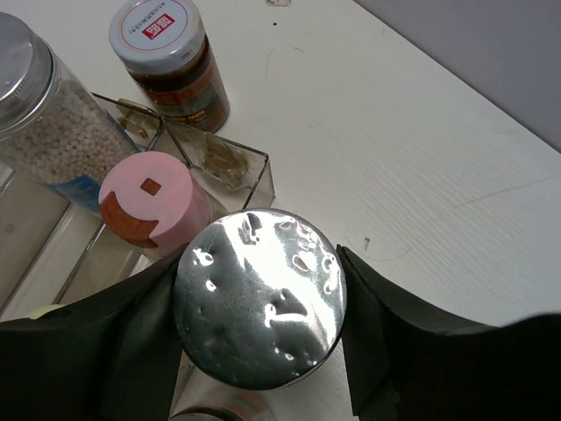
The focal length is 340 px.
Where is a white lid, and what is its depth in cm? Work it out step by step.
Location: (156, 35)
Edge pixels: (110, 37), (204, 37)
Apparent span = 204 - 110 = 94 px
Real span: about 6.1 cm
Distance from the camera = focal length * real span / apparent span = 340 * 6.1 / 94 = 22.1 cm
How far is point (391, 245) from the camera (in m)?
0.258
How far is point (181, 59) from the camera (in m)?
0.218
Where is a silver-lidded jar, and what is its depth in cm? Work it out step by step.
Location: (259, 289)
Edge pixels: (259, 209), (259, 389)
Apparent span = 389 - 209 = 180 px
Real span: about 5.4 cm
Distance from the camera = focal length * real span / apparent span = 340 * 5.4 / 180 = 10.2 cm
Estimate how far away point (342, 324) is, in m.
0.100
